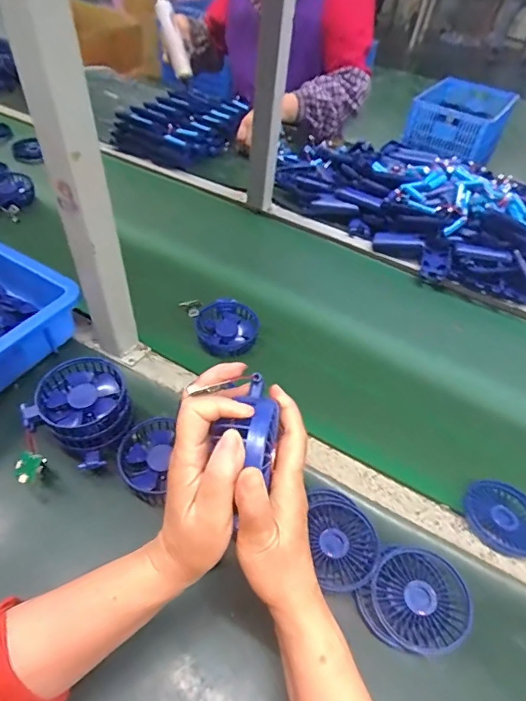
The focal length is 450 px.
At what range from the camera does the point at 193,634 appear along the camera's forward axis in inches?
16.25

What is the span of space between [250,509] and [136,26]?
2.17 m

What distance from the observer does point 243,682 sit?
0.39 m

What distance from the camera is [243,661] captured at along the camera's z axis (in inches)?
15.73

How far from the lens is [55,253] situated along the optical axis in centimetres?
90.2

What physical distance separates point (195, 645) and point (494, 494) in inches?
13.75

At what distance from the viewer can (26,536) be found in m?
0.50

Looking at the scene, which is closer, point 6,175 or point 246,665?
point 246,665

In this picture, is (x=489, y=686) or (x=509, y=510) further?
(x=509, y=510)

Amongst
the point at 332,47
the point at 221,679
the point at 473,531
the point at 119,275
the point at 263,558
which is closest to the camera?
the point at 263,558

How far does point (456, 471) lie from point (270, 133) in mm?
625

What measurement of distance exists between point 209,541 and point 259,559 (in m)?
0.04

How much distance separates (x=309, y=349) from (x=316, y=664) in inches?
16.58

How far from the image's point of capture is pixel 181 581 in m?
0.31

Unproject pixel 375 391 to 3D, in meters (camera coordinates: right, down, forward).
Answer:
(0.165, 0.060, 0.657)

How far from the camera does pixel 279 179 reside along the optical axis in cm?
93.0

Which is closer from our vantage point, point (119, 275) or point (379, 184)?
point (119, 275)

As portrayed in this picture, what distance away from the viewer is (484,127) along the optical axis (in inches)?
89.59

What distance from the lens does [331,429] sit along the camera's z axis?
2.175 feet

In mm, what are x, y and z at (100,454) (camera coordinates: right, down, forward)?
(-181, 116, 498)

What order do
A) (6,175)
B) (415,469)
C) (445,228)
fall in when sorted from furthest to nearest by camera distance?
1. (6,175)
2. (445,228)
3. (415,469)

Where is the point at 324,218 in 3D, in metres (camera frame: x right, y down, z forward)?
(0.118, -0.254, 0.867)

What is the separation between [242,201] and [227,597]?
0.72 m
